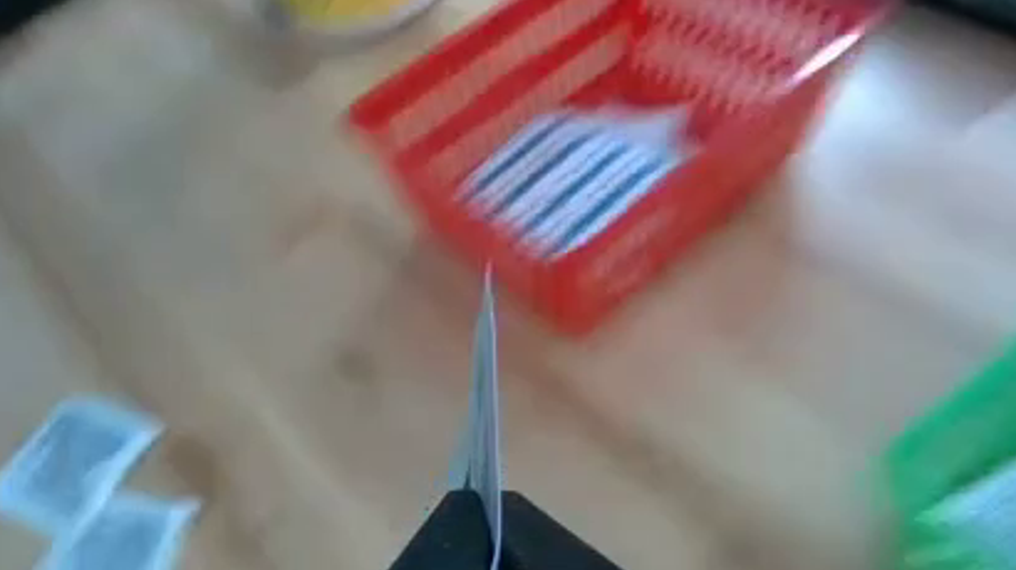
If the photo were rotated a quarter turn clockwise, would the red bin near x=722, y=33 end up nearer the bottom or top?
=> bottom
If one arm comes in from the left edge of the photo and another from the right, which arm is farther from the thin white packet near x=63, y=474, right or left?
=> right
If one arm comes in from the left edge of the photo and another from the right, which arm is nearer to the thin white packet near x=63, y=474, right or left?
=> left
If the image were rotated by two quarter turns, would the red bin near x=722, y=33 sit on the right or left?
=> left
